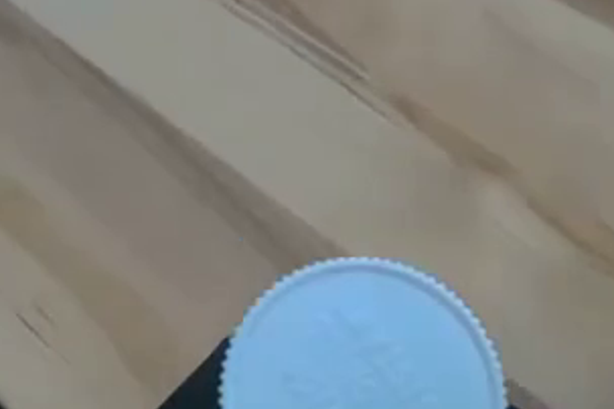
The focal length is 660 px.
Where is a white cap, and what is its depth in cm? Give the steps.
Pixel: (361, 401)
Endpoints: (219, 403), (507, 403)
Size in pixels = 507 − 219 = 288 px
Actual size ≈ 2.7 cm
Depth = focal length × actual size / size in pixels = 660 × 2.7 / 288 = 6.2 cm
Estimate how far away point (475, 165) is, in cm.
16.8
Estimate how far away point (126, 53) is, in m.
0.202
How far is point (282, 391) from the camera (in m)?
0.061
